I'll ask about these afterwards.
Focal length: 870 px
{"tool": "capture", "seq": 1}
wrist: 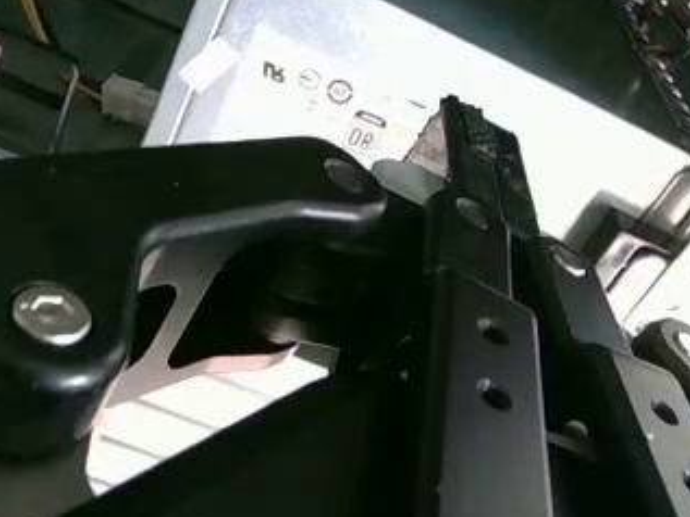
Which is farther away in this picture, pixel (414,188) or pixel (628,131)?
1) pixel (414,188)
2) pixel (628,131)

2)

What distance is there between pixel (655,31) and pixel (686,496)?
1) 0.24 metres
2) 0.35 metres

1)

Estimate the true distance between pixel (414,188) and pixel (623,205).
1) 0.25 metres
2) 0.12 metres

2)

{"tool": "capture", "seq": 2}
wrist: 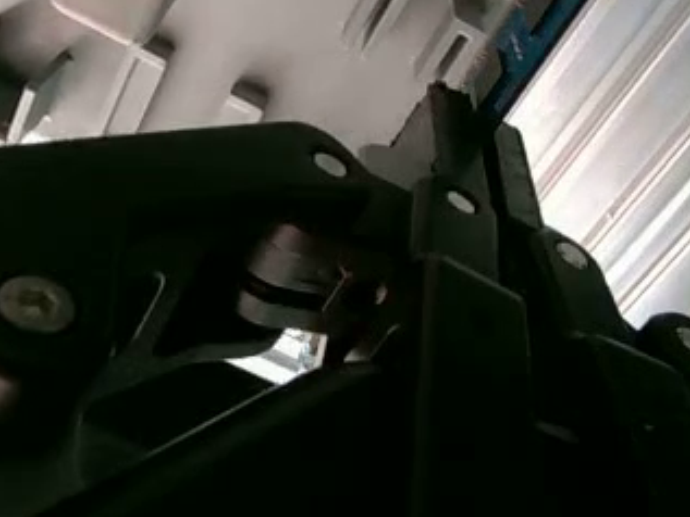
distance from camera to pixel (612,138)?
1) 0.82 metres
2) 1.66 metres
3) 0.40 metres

3)

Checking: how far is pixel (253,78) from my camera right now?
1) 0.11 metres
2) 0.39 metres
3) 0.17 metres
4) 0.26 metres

2)

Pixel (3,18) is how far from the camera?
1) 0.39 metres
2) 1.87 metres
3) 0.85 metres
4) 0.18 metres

1)

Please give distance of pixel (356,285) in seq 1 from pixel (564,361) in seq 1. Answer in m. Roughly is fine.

0.03 metres

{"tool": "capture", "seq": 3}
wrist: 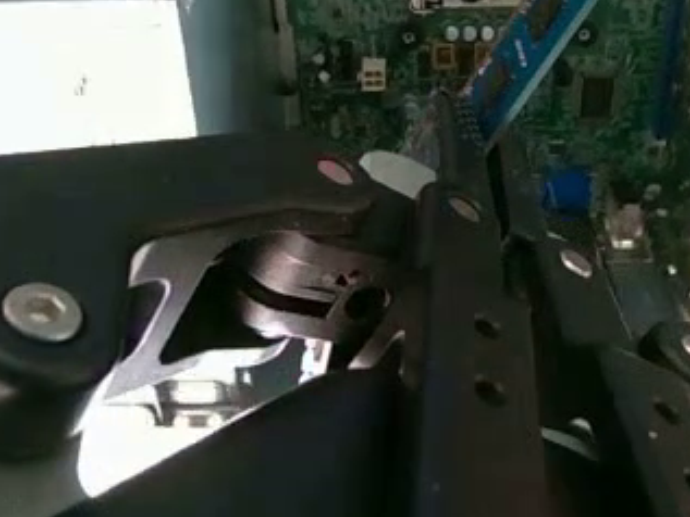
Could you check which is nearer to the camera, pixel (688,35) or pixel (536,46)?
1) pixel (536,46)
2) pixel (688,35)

1)

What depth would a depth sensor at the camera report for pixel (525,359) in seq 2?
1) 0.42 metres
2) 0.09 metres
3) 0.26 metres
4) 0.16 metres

2)

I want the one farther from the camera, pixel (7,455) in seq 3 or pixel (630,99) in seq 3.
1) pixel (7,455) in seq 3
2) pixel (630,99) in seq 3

2)

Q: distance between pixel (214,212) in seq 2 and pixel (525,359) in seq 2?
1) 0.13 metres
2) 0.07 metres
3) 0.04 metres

3)

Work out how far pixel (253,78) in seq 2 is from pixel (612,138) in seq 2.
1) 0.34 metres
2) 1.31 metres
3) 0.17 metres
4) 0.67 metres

3)

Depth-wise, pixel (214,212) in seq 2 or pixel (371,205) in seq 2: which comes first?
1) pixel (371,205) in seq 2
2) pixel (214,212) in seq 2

2)

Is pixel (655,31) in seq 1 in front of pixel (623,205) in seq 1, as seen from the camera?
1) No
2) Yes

1)

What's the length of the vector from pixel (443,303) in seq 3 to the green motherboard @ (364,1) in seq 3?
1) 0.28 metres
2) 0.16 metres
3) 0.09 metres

1)

